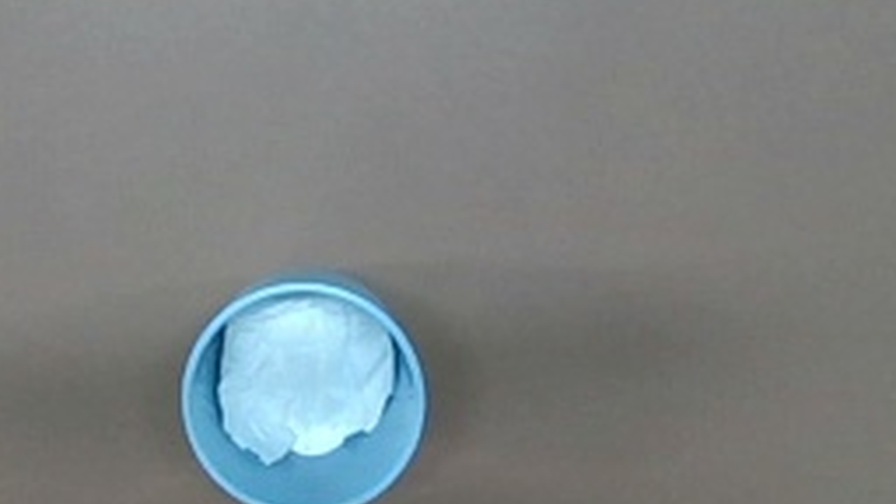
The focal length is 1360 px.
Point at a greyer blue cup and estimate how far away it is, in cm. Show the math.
Pixel: (302, 488)
Edge pixels: (183, 399), (425, 399)
Apparent span = 425 - 183 = 242 px
Real span ≈ 8.6 cm
Depth = focal length × real span / apparent span = 1360 × 8.6 / 242 = 48.3 cm
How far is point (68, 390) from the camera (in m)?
0.549
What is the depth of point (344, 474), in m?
0.489
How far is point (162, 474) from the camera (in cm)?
55.4
